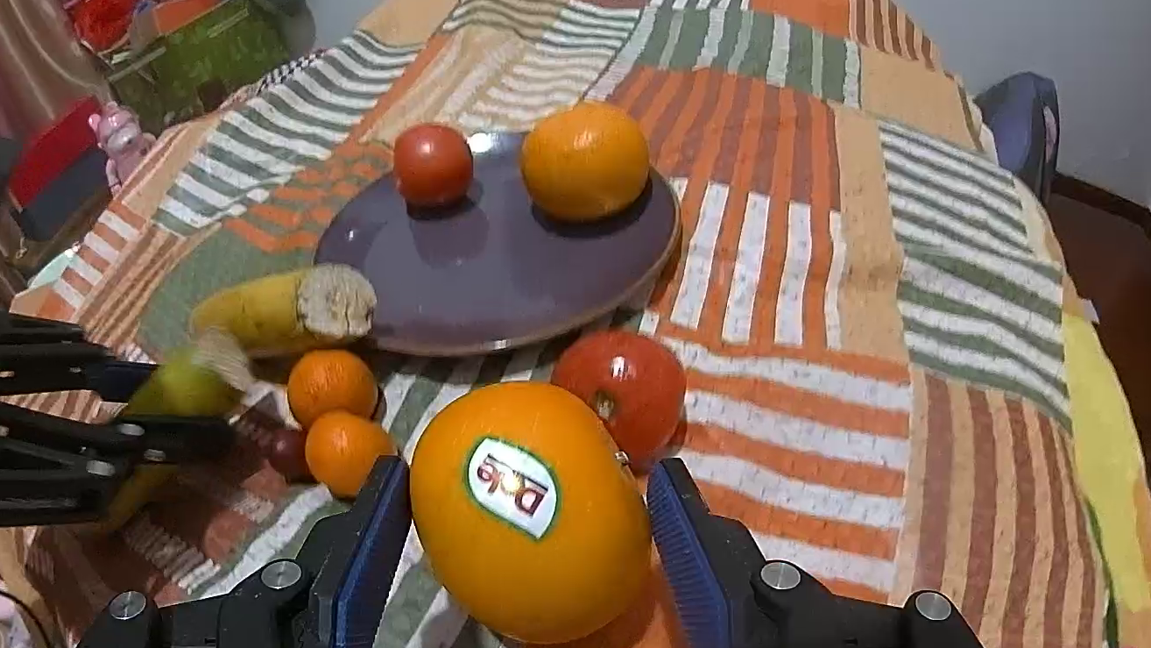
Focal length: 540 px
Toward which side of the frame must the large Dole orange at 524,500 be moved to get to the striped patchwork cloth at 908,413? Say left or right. right
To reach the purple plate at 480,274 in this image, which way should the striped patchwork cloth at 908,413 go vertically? up
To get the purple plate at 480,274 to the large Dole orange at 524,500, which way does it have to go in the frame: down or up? down
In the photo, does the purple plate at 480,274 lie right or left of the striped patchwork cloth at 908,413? left
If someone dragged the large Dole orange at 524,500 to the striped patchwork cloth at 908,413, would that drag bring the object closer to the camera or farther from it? farther
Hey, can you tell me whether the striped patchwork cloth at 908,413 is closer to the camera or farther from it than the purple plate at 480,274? closer
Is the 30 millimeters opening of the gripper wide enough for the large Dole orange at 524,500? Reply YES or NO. NO
